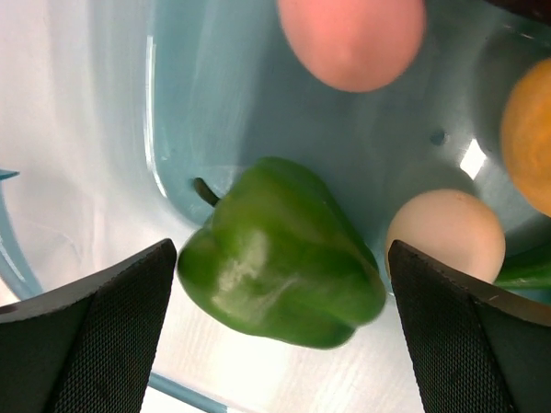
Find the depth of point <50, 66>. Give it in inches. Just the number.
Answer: 8.7
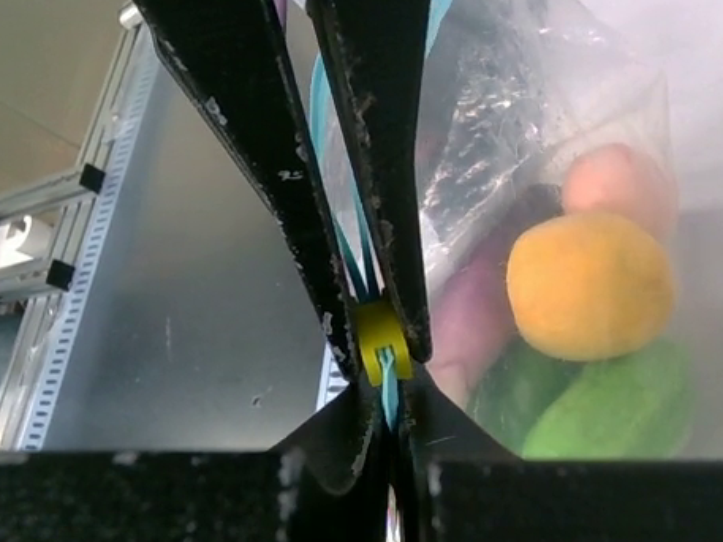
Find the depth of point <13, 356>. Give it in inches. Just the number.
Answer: 24.5
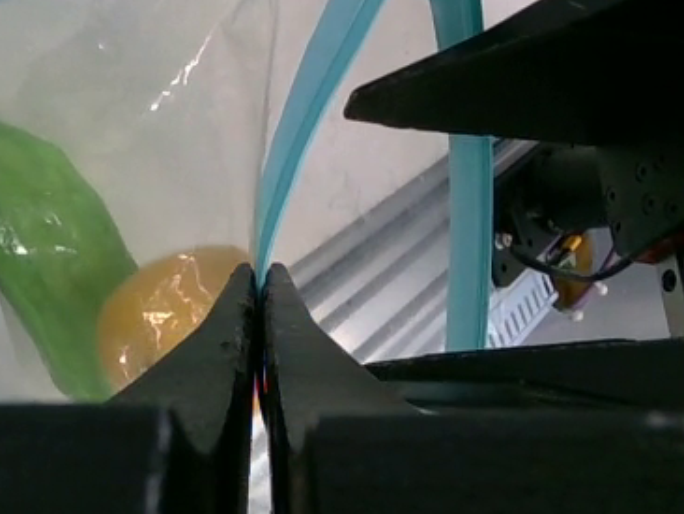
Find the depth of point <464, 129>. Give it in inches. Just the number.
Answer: 8.6
